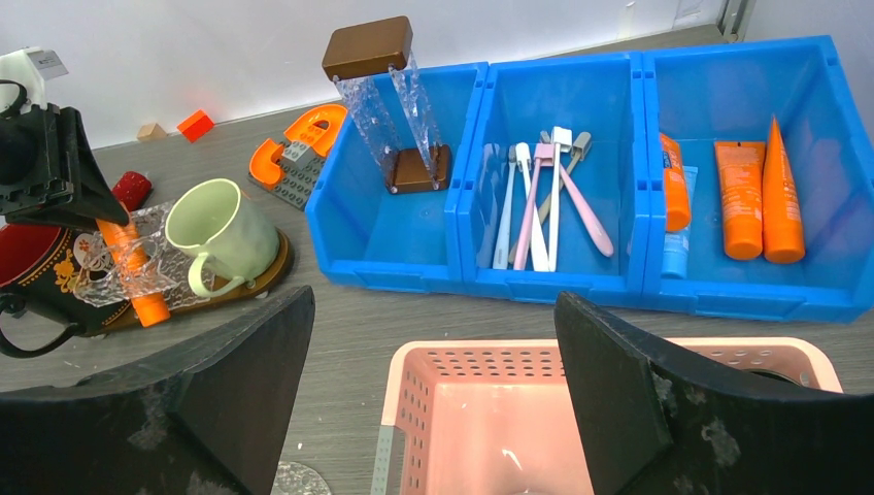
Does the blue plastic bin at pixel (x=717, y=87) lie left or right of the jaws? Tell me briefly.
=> Confirmed: right.
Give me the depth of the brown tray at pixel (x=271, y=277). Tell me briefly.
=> Roughly 503 millimeters from the viewpoint.
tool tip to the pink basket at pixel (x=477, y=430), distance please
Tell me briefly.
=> My estimate: 277 millimeters.
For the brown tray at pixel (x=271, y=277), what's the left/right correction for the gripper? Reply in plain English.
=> For the brown tray at pixel (x=271, y=277): 188 millimeters to the left.
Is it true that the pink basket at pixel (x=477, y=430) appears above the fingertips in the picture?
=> No.
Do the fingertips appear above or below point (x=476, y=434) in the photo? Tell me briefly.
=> The fingertips appear above point (x=476, y=434) in the photo.
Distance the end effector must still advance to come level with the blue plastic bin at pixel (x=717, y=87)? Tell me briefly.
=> 320 millimeters forward.
